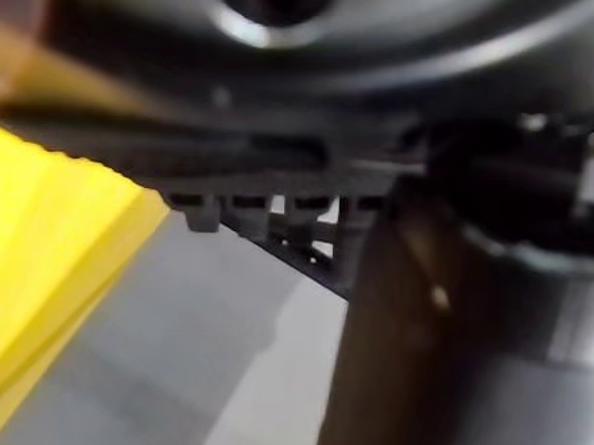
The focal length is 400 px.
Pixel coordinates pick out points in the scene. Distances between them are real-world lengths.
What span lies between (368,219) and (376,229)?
0.033 meters

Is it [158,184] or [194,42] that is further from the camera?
[158,184]

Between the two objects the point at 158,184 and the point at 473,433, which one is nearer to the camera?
the point at 473,433

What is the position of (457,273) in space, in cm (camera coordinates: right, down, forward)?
(2.0, 0.7, 5.1)

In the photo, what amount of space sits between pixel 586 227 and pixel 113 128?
0.212 ft

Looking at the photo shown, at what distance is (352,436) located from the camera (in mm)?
63

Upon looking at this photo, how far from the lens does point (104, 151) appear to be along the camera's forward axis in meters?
0.062

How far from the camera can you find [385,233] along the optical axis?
2.43 inches

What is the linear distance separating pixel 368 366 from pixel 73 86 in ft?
0.190

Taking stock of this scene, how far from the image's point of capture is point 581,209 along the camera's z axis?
5.6cm

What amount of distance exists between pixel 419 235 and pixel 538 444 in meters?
0.030

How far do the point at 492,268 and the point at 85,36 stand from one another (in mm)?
56

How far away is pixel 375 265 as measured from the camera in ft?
0.209

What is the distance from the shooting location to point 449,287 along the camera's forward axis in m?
0.051

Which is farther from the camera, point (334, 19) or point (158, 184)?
point (158, 184)

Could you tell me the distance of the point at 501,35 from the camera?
0.051 meters

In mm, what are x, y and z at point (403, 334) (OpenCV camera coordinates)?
(15, 16, 57)

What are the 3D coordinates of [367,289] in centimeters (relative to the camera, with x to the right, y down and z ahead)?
(1.1, 1.1, 6.5)

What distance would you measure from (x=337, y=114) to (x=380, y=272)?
24mm

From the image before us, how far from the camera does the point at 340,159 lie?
0.204 feet

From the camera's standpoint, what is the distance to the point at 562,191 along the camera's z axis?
0.054 meters
